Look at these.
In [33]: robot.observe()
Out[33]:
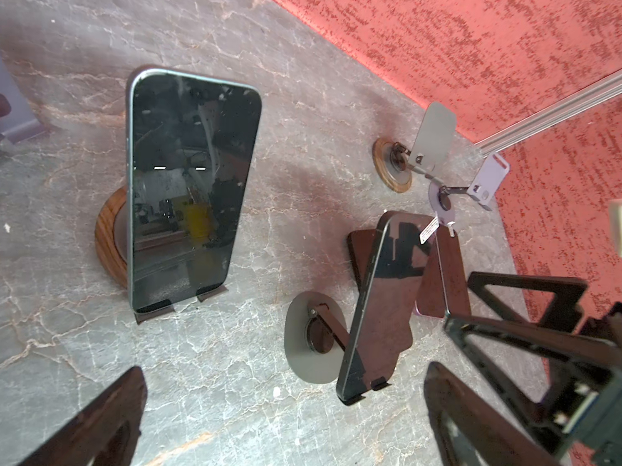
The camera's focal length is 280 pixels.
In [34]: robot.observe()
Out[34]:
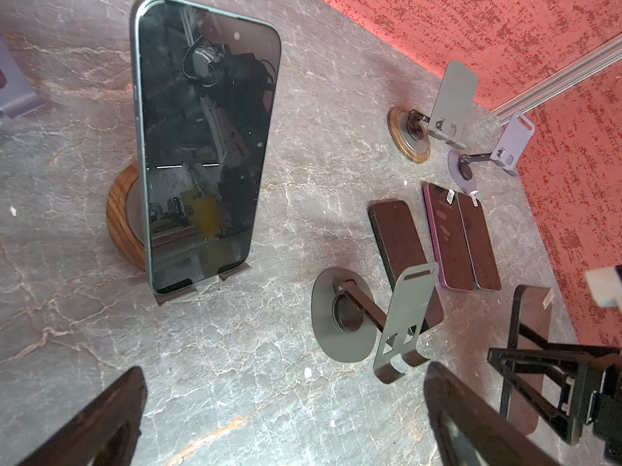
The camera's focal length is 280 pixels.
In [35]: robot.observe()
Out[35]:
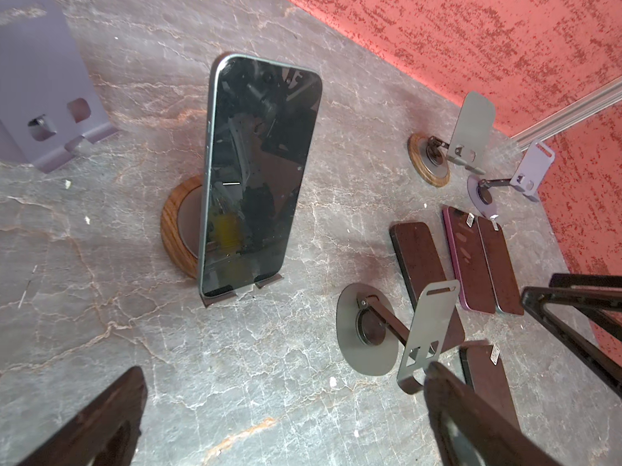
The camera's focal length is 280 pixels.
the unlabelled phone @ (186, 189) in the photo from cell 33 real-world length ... 150 millimetres.
